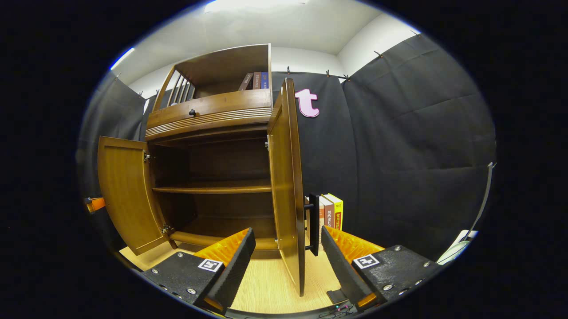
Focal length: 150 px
[request] Which one is more distant from the lens: the spot at (x=305, y=182) or the spot at (x=261, y=199)?
[reply] the spot at (x=305, y=182)
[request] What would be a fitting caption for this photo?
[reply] A gripper faces an open, empty-shelved wooden cabinet.
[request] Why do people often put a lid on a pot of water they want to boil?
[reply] A lid traps heat, so the water boils faster.
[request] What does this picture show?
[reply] A fisheye view shows a brown wooden cabinet with its two doors open, in front of black curtains, with a gripper's two jaws in the foreground.
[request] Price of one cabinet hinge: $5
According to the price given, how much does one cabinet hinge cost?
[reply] $5
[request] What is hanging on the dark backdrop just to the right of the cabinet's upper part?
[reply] It is a pink letter "t".
